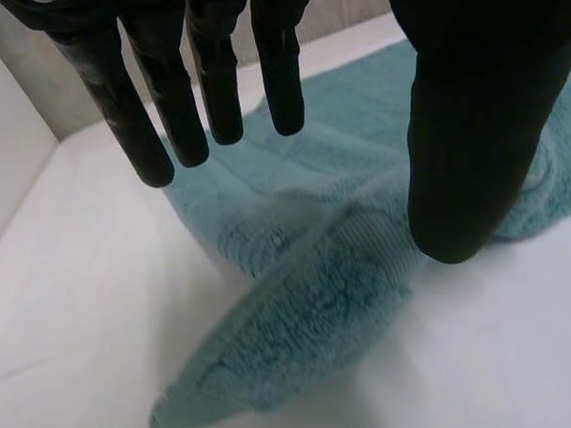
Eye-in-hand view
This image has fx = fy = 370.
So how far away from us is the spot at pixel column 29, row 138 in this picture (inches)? 21.9 in
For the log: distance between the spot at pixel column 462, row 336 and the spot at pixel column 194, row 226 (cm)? 22.1 cm
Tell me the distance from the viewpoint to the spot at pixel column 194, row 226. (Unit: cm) 32.4 cm
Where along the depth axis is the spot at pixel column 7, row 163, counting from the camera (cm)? 47.6 cm
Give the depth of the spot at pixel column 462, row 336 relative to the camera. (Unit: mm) 199 mm
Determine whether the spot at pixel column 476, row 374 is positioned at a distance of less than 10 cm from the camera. no
